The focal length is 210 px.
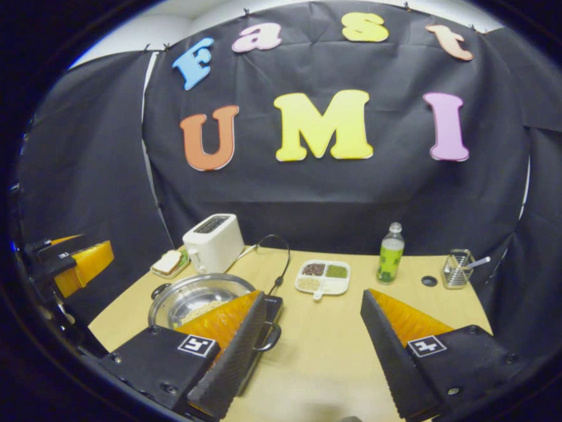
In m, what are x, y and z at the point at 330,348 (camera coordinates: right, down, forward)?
(0.095, 0.349, 0.348)

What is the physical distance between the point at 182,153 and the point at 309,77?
657 millimetres

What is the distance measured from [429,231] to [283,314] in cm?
66.1

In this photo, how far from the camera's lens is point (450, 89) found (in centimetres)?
43.7

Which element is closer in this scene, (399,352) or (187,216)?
(399,352)

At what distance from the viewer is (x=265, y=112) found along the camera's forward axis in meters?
0.722

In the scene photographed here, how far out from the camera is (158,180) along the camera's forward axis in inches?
36.28

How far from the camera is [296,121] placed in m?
0.708

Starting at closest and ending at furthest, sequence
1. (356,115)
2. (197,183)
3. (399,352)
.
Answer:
1. (399,352)
2. (356,115)
3. (197,183)

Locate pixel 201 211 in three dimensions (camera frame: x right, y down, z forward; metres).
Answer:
(-0.378, 0.000, 0.910)

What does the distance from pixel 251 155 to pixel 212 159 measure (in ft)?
0.581

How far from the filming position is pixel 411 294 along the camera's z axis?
450 millimetres

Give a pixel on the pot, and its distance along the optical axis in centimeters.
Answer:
(193,298), 44.9 centimeters

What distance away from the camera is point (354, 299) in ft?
1.597

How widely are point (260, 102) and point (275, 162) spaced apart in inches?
11.43

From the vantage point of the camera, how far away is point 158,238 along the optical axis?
35.91 inches

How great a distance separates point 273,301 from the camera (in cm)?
46.8

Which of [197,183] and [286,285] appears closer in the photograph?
[286,285]
